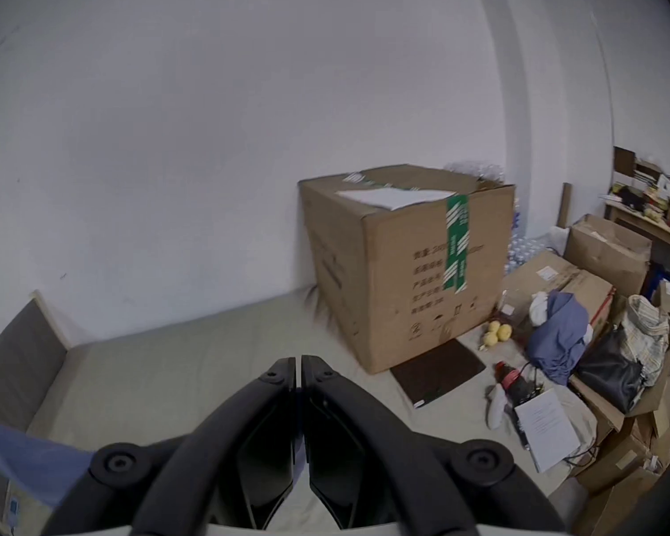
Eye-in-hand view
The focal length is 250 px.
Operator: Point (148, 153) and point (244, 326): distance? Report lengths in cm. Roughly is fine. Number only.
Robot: 81
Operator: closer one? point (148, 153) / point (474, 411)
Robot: point (474, 411)
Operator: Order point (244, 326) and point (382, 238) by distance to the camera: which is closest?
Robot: point (382, 238)
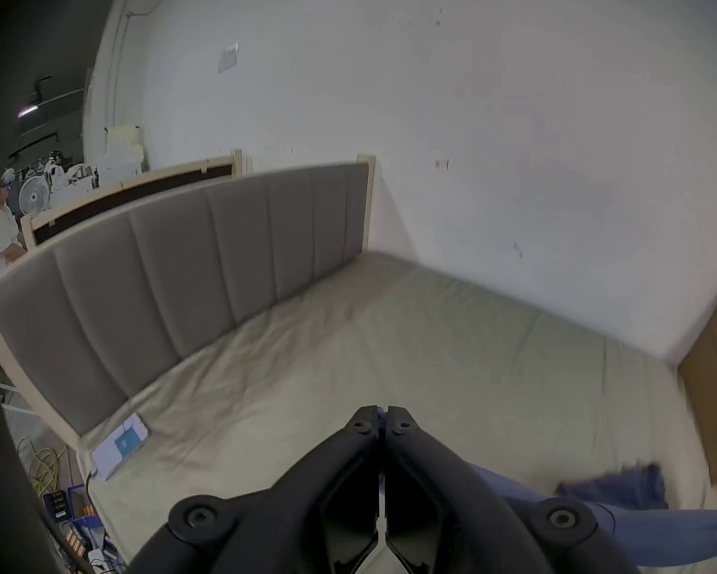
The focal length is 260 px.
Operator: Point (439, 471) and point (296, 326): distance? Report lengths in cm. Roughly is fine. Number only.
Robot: 61
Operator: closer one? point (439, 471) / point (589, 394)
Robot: point (439, 471)
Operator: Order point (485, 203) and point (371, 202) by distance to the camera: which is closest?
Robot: point (485, 203)
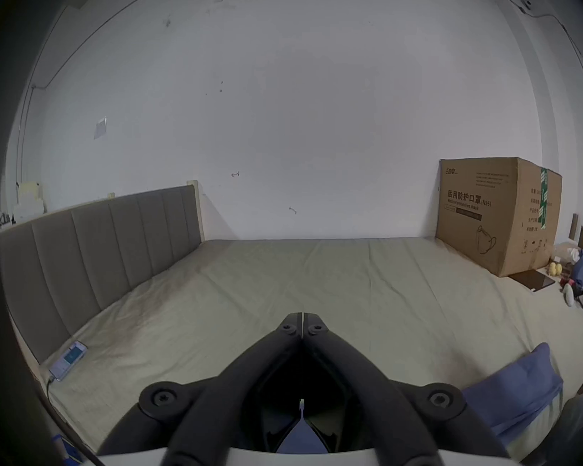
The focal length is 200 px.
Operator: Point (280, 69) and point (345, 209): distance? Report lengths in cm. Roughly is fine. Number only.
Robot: 92
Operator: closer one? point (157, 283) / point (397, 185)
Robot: point (157, 283)
